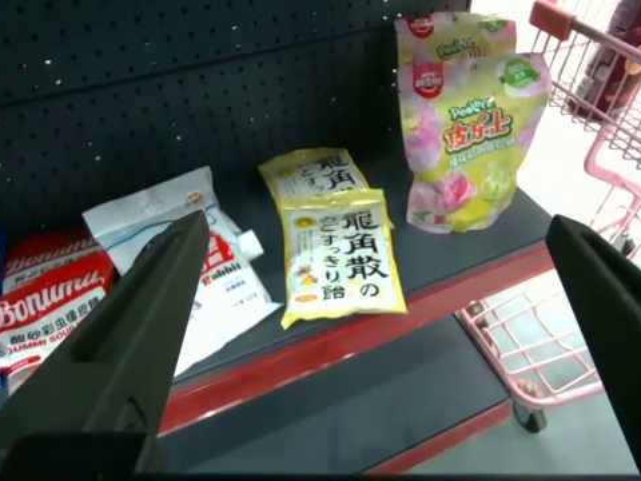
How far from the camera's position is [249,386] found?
0.45 m

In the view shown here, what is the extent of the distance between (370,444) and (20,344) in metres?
0.55

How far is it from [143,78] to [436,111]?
32.8 cm

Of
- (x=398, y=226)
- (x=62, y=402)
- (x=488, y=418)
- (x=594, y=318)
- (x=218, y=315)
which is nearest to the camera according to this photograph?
(x=62, y=402)

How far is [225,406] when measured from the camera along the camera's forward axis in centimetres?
44.4

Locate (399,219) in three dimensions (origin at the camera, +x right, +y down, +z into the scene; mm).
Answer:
(103, -26, 561)

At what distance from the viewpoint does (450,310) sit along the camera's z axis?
1.686 ft

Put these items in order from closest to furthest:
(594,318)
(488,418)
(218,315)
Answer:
(594,318), (218,315), (488,418)

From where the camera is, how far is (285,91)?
0.58 metres

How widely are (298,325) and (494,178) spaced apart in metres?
0.28

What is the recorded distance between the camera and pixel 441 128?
466 millimetres

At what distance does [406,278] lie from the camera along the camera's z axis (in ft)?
1.63

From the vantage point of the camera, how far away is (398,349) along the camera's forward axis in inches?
33.45

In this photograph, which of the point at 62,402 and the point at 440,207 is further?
the point at 440,207

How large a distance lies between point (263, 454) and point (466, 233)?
0.50 meters

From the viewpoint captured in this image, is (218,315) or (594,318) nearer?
(594,318)

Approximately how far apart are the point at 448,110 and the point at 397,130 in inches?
8.96

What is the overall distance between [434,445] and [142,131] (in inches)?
26.81

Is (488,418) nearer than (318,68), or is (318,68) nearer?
(318,68)

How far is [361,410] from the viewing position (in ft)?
2.54

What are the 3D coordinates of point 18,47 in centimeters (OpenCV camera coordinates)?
(-29.3, -18.8, 44.7)

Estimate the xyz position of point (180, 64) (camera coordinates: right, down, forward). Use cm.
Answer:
(-15.8, -20.0, 51.3)

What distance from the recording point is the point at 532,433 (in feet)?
2.75
